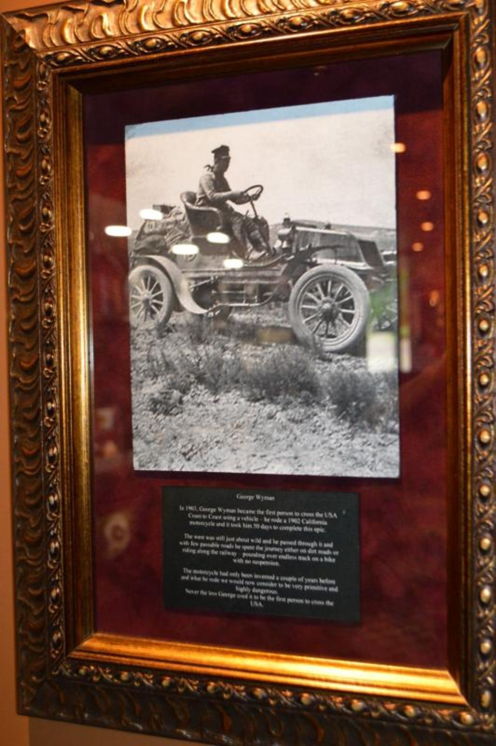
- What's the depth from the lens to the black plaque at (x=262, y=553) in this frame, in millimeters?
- About 904 millimeters
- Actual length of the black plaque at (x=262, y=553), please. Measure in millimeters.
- About 154 millimeters
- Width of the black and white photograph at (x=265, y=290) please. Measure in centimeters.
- About 20.7 centimeters
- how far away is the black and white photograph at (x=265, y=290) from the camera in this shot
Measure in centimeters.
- About 89.6 centimeters
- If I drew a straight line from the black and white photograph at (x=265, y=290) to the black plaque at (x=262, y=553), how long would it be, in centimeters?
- About 20.6 centimeters
